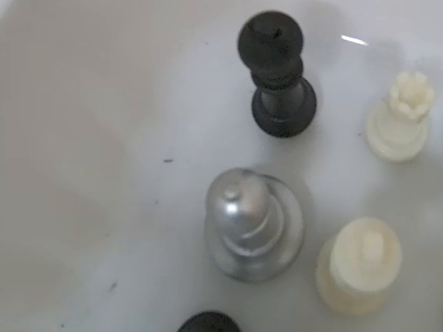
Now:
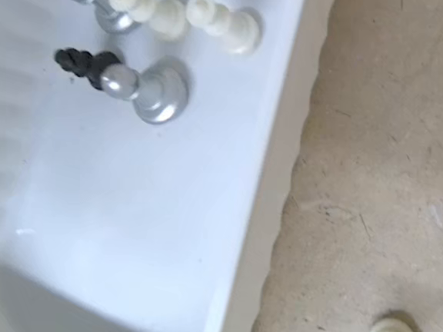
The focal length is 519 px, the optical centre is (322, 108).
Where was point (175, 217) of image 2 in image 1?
out of view
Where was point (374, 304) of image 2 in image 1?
out of view
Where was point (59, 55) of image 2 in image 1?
out of view
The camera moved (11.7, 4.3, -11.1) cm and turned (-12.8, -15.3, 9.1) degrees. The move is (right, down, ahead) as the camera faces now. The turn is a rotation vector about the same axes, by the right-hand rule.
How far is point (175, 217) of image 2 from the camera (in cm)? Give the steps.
Same point in image 1: out of view, so can't triangulate
Depth by eye ≈ 23.1 cm
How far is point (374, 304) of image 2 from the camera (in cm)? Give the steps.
Same point in image 1: out of view, so can't triangulate
Depth by eye ≈ 20.5 cm
